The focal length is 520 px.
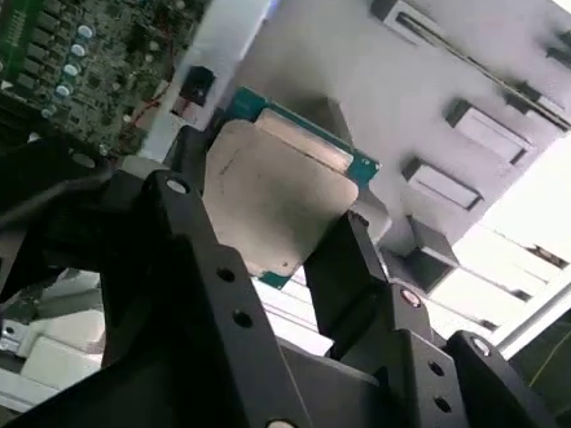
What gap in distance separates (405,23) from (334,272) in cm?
21.0

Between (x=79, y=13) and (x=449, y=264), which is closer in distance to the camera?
(x=79, y=13)

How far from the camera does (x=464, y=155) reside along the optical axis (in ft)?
1.220

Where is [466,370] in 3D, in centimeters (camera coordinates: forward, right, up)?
(11.5, 3.9, -3.4)

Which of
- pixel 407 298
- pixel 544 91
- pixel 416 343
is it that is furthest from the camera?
pixel 544 91

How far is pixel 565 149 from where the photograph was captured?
0.383m

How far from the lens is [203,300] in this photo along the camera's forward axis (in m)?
0.080

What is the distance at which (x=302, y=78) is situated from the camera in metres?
0.337

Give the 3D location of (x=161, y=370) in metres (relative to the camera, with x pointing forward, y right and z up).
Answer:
(0.074, -0.018, -0.023)

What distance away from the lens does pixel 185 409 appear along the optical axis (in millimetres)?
71

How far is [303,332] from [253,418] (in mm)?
414

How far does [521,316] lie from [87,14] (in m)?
0.420

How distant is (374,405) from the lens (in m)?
0.090

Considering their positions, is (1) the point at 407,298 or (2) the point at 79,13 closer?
(1) the point at 407,298

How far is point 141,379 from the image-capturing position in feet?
0.233

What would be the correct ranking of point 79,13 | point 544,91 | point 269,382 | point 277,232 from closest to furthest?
point 269,382 → point 277,232 → point 79,13 → point 544,91

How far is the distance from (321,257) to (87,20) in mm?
233

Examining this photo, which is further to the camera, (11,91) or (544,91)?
(544,91)

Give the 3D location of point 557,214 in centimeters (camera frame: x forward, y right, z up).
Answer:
(41.2, 20.6, 0.0)

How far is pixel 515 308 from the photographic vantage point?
1.514ft

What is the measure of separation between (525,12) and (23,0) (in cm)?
30.1

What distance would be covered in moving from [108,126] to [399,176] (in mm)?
208

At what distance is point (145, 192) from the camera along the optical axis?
11.1 centimetres
